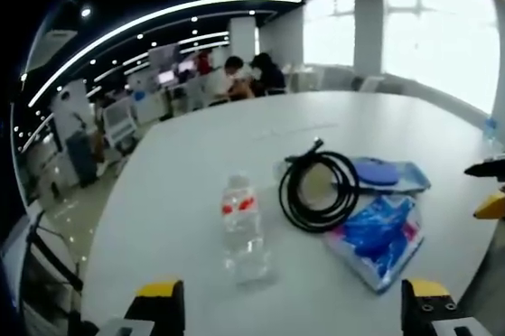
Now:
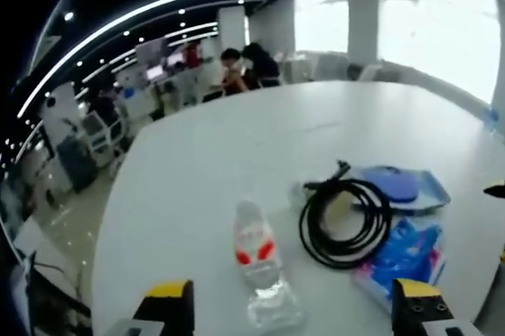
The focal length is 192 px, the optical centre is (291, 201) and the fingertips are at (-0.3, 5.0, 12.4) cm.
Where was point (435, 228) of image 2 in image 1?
[408, 202]
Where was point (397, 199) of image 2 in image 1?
[377, 182]
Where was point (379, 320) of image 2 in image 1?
[351, 282]
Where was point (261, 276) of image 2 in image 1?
[241, 236]
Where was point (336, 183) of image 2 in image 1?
[312, 156]
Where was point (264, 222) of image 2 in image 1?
[249, 187]
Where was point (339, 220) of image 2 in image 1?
[318, 195]
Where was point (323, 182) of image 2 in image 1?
[301, 156]
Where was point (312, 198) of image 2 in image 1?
[290, 169]
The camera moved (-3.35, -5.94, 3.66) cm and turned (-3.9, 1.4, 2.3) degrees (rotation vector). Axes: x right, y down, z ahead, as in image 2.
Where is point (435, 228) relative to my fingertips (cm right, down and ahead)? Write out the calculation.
Same point in image 1: (408, 202)
Lens distortion: too large to triangulate
Depth: about 20.6 cm
Right of the camera: about 19.8 cm
Down from the camera: about 3.6 cm
From the fingertips = (right, down, depth) - fingertips = (19.8, 3.6, 20.6) - (-0.3, 5.0, 12.4) = (20.1, -1.4, 8.2) cm
Would closing now pinch that exact spot? no
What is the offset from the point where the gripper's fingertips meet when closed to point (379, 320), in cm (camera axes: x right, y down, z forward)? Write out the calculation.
Same point in image 1: (351, 282)
Lens distortion: too large to triangulate
Depth: about 17.5 cm
Right of the camera: about 10.3 cm
Down from the camera: about 13.8 cm
From the fingertips = (right, down, depth) - fingertips = (10.3, 13.8, 17.5) - (-0.3, 5.0, 12.4) = (10.6, 8.8, 5.1) cm
Would closing now pinch that exact spot? no
